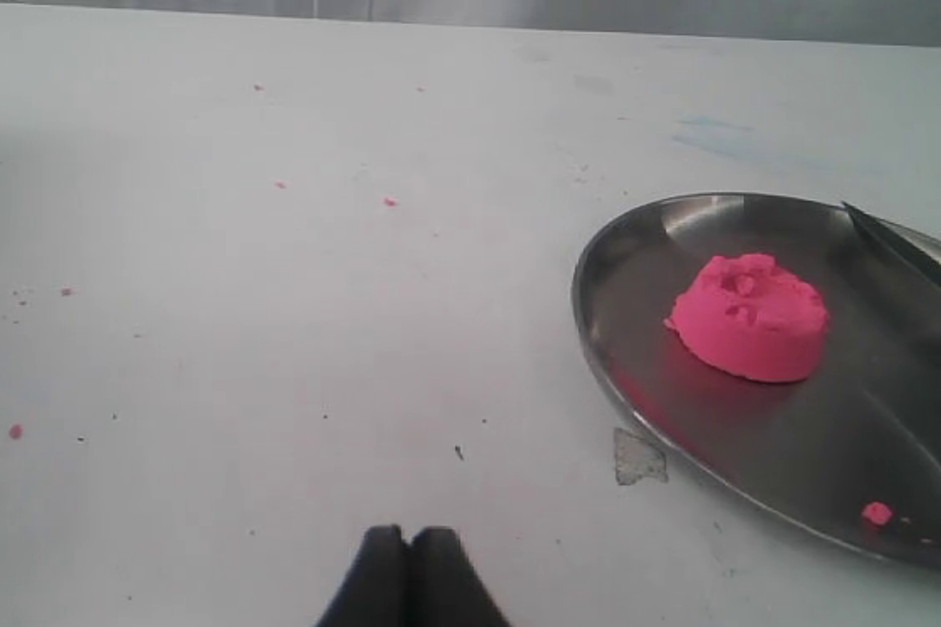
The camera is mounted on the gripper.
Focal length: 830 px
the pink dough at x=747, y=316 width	6.4 centimetres.
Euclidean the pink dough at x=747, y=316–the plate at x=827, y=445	6.3 centimetres.
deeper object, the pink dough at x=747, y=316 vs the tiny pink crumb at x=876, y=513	The pink dough.
